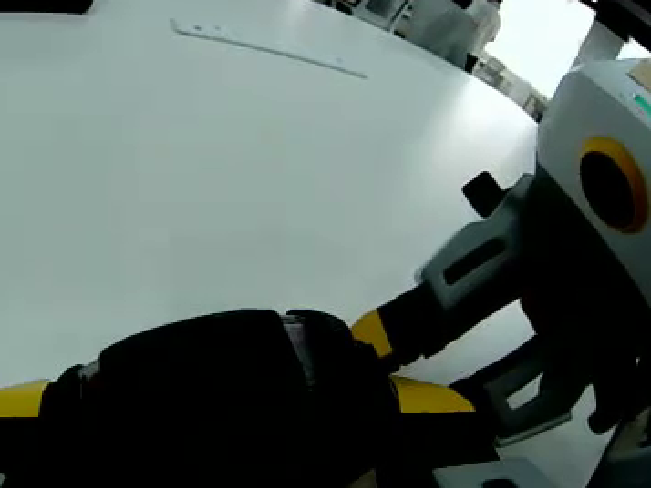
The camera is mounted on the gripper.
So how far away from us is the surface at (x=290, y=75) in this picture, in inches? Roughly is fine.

~16 in

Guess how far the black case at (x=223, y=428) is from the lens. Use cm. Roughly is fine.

~6 cm

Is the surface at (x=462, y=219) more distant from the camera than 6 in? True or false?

true

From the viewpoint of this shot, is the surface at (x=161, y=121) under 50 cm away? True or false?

true

